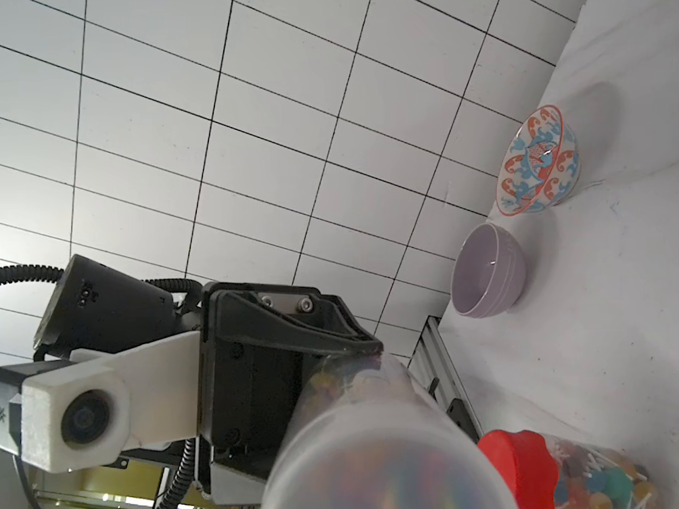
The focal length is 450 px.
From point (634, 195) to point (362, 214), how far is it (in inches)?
15.67

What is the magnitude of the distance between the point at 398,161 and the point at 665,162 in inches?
14.86

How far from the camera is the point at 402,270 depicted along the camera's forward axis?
78.1cm

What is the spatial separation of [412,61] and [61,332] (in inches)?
22.64

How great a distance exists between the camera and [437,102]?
0.695 m

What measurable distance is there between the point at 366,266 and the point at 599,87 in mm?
404

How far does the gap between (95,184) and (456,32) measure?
0.555 m

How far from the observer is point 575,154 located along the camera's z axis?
50.2cm

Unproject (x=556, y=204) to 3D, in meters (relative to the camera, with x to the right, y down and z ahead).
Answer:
(0.267, -0.055, 0.550)

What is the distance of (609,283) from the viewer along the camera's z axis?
16.75 inches

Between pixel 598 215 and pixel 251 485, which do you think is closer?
pixel 251 485

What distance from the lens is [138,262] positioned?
0.744 metres

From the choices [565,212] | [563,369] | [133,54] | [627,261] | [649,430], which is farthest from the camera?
[133,54]

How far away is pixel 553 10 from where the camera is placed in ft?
2.183

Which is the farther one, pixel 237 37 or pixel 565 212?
pixel 237 37

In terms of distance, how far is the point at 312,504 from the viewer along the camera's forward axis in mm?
81

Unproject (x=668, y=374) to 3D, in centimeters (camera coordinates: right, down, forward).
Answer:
(26.2, 8.9, 33.6)

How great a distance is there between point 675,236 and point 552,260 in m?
0.158

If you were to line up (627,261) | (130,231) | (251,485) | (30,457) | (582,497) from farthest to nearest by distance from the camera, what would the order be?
(130,231) → (627,261) → (582,497) → (251,485) → (30,457)

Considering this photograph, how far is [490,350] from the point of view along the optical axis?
1.960 feet

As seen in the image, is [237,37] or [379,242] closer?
[237,37]

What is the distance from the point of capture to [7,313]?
29.99 inches

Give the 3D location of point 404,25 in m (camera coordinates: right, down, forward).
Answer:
(0.091, -0.288, 0.659)
